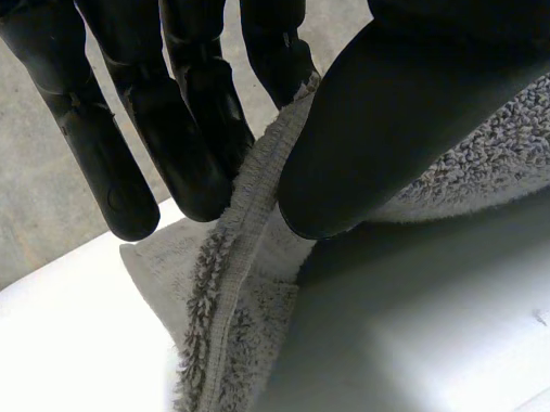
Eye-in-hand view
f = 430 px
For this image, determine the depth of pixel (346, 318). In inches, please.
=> 7.9
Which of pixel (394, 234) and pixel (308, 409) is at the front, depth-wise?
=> pixel (308, 409)
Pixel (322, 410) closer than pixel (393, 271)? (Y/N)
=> Y
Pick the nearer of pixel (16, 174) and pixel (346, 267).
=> pixel (346, 267)
